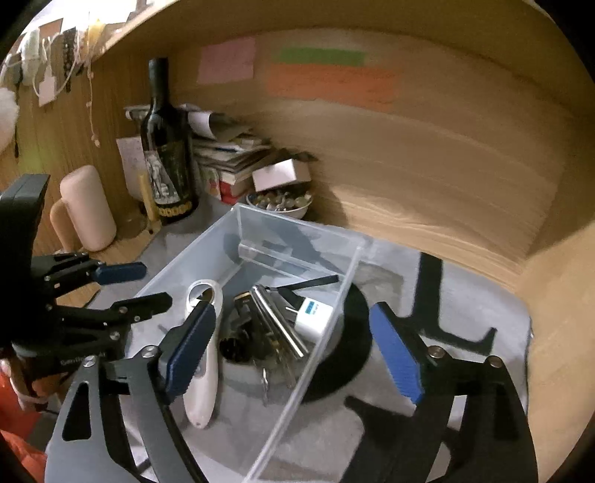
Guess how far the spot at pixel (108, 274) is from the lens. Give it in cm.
16.0 cm or so.
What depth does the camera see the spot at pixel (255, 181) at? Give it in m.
0.353 m or so.
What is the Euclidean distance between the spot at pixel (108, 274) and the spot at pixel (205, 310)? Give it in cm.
About 14.1 cm apart.
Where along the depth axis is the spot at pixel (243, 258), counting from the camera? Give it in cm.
I'd say 31.1 cm.
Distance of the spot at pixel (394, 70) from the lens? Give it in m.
0.224 m from the camera.
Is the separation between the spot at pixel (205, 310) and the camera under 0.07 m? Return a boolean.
False
